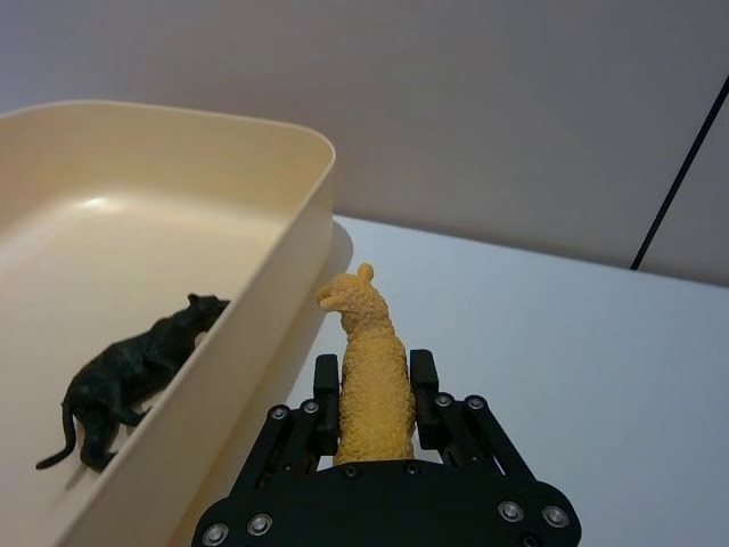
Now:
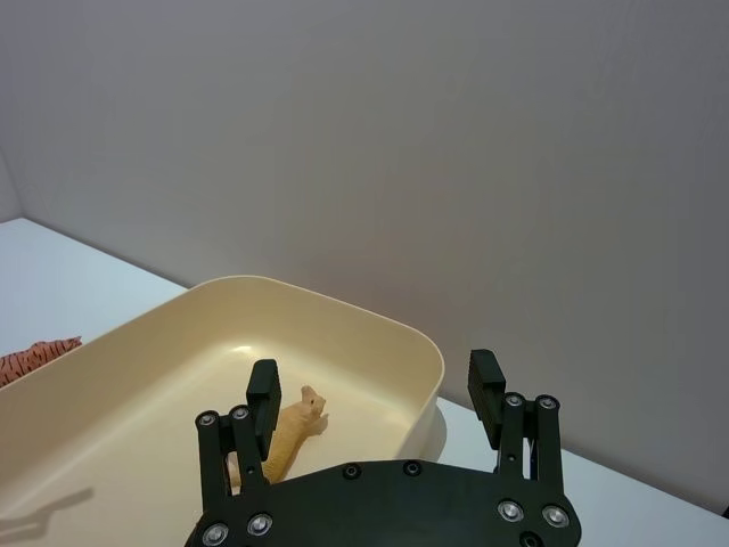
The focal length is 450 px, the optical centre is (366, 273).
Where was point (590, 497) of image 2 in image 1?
[507, 279]
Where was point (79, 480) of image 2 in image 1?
out of view
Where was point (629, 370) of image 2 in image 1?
[536, 135]
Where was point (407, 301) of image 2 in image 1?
[285, 105]
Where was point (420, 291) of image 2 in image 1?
[299, 87]
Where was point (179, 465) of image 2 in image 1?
[23, 329]
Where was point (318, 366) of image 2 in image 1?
[194, 205]
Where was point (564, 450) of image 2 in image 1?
[477, 245]
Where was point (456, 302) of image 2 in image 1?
[341, 92]
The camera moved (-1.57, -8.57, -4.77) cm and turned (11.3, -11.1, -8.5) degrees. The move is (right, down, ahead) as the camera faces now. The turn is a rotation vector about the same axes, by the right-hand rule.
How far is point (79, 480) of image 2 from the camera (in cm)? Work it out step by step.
Match in image 1: out of view, so can't triangulate
Estimated depth ≈ 33.0 cm
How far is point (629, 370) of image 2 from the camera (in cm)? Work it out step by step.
Match in image 1: (536, 135)
Lens distortion: small
Without the rotation = (536, 135) rotated by (-11.3, 11.1, 8.5) degrees = (650, 253)
Disparity in y = 253 − 370 = -117 px
Pixels from centre = 253 − 273 = -20 px
Depth = (focal length × move down − pixels from centre × move ahead) / disparity = (450 × (-8.57) − (-20) × (-4.77)) / (-117) = (-3856.5 − 95.4) / (-117) = -3951.9 / (-117) = 33.8 cm
